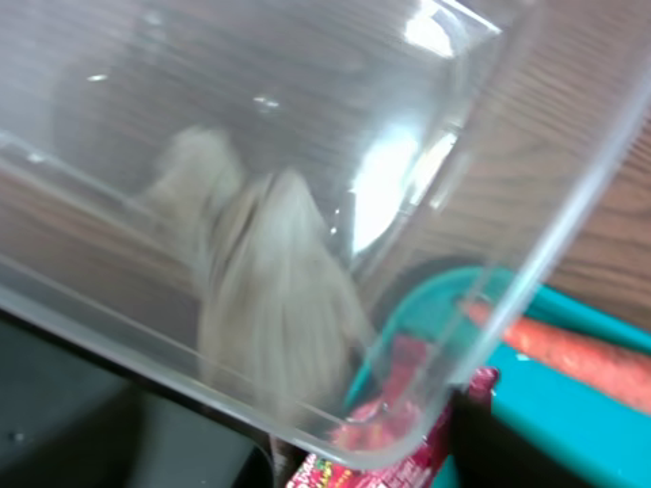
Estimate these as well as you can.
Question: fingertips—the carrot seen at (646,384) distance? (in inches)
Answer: roughly 8.1 inches

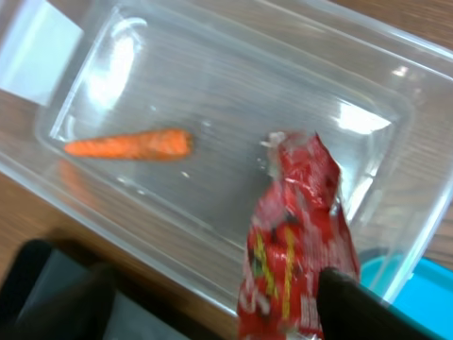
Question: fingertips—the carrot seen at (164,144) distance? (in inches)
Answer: roughly 7.4 inches

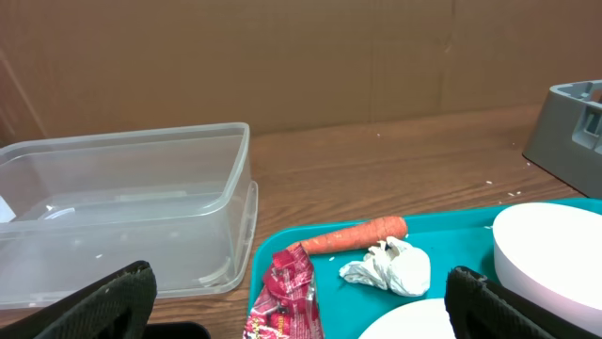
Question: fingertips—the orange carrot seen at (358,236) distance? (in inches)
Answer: roughly 9.0 inches

